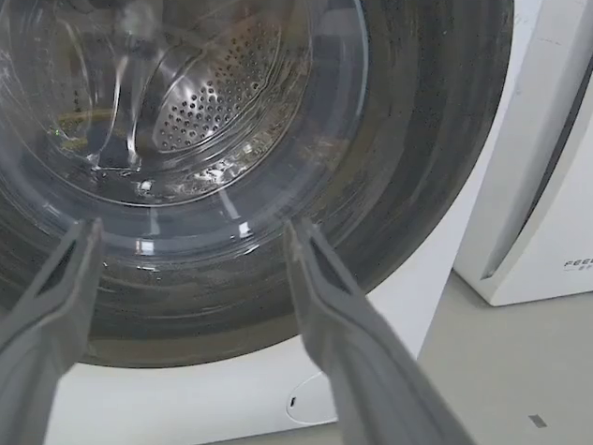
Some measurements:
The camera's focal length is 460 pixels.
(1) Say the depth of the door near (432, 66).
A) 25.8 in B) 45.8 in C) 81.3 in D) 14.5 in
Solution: D) 14.5 in
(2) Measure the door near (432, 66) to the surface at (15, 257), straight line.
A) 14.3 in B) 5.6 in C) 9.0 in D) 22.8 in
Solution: A) 14.3 in
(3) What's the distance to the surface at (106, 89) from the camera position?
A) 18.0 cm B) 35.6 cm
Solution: B) 35.6 cm
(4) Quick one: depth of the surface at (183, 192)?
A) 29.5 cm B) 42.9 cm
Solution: B) 42.9 cm
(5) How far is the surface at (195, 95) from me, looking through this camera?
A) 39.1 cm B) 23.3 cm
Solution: A) 39.1 cm
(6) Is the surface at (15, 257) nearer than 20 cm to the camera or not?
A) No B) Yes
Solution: A) No
